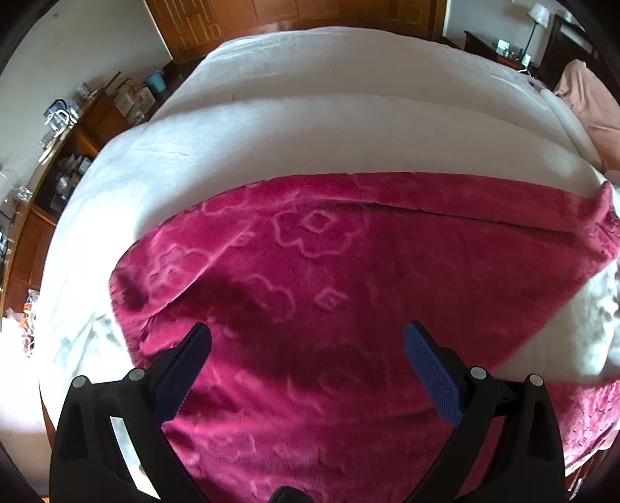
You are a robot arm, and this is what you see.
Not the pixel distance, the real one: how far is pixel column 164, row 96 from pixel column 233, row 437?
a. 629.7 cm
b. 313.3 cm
b
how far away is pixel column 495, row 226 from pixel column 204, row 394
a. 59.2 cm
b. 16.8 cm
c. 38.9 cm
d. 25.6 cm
c
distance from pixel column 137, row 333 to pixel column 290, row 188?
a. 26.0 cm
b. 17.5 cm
a
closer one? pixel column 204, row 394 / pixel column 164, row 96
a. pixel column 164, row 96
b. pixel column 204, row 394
b
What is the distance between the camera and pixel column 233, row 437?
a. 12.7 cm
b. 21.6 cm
b
